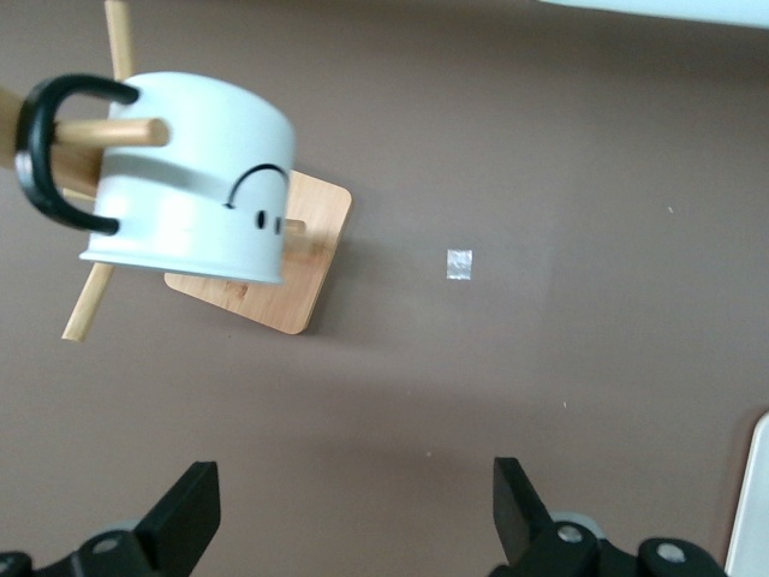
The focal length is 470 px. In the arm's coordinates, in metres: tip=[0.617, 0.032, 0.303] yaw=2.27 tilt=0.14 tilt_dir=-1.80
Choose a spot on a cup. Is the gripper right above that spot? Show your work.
Cup: pixel (194, 204)
Going straight down, the gripper lands at: (405, 362)
Gap right in the picture ≈ -0.075 m
Gap up in the picture ≈ 0.104 m
Picture right, in the arm's axes = (cos(yaw), sin(yaw)) = (cos(2.27), sin(2.27)) = (-0.644, 0.765)
Picture up, in the arm's axes = (-sin(yaw), cos(yaw)) = (-0.765, -0.644)
Move = gap right × picture right + gap up × picture up = -0.075 × (-0.644, 0.765) + 0.104 × (-0.765, -0.644) = (-0.031, -0.124) m
Target = tip + move = (0.617, 0.032) + (-0.031, -0.124) = (0.586, -0.092) m
Length of the move = √((-0.031)² + (-0.124)²) = 0.128 m
Lined up (within 0.02 m)? 0.128 ≥ 0.02, so no
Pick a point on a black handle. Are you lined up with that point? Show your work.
Black handle: pixel (36, 126)
Going straight down, the gripper lands at: (405, 362)
Gap right in the picture ≈ -0.116 m
Gap up in the picture ≈ 0.126 m
Picture right, in the arm's axes = (cos(yaw), sin(yaw)) = (cos(2.27), sin(2.27)) = (-0.644, 0.765)
Picture up, in the arm's axes = (-sin(yaw), cos(yaw)) = (-0.765, -0.644)
Move = gap right × picture right + gap up × picture up = -0.116 × (-0.644, 0.765) + 0.126 × (-0.765, -0.644) = (-0.022, -0.170) m
Target = tip + move = (0.617, 0.032) + (-0.022, -0.170) = (0.595, -0.138) m
Length of the move = √((-0.022)² + (-0.170)²) = 0.171 m
Lined up (within 0.02 m)? 0.171 ≥ 0.02, so no
